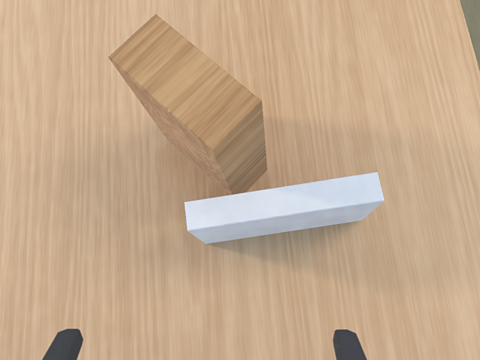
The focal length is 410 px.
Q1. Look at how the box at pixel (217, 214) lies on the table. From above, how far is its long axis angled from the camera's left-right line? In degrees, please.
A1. 8°

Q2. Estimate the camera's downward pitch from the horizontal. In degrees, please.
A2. 74°

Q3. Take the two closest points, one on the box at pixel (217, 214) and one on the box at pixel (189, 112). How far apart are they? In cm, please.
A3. 1.3 centimetres

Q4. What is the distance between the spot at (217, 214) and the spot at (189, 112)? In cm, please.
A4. 9.1 centimetres

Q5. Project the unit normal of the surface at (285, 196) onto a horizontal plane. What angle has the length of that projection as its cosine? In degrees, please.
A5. 90°

